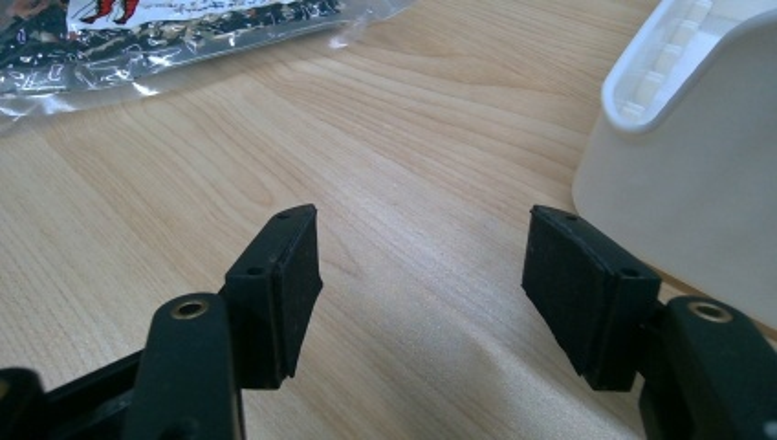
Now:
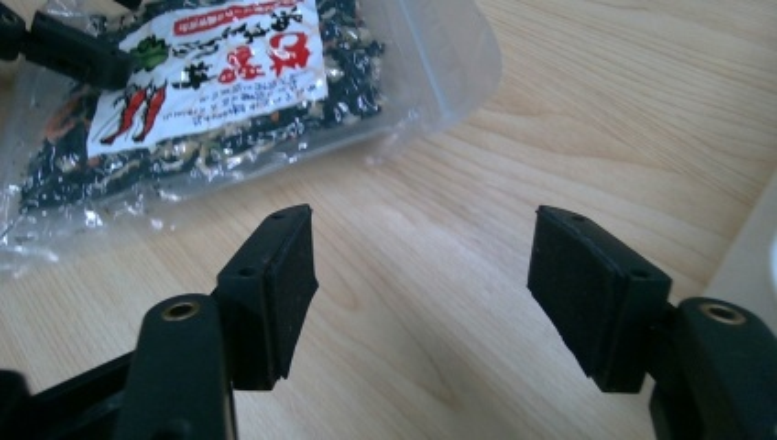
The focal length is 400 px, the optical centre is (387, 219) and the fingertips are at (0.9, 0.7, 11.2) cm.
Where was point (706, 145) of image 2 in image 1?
[589, 76]
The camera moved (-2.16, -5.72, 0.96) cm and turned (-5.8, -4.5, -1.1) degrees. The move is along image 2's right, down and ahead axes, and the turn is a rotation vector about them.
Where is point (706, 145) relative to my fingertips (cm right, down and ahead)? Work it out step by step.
Same point in image 1: (589, 76)
Lens distortion: small
Without the rotation = (589, 76) rotated by (5.8, 4.5, 1.1) degrees = (644, 25)
Parallax in y = 25 - 145 = -120 px
Pixels from centre = 25 - 219 = -194 px
Depth = (focal length * move down - pixels from centre * move ahead) / parallax = (400 * (-5.72) - (-194) * 0.96) / (-120) = (-2288 - (-186.24)) / (-120) = -2101.76 / (-120) = 17.5 cm
Right of the camera ~ 14.1 cm
Down from the camera ~ -3.3 cm
From the fingertips = (right, down, depth) - fingertips = (14.1, -3.3, 17.5) - (0.9, 0.7, 11.2) = (13.2, -4.0, 6.3) cm
Between the fingers? no
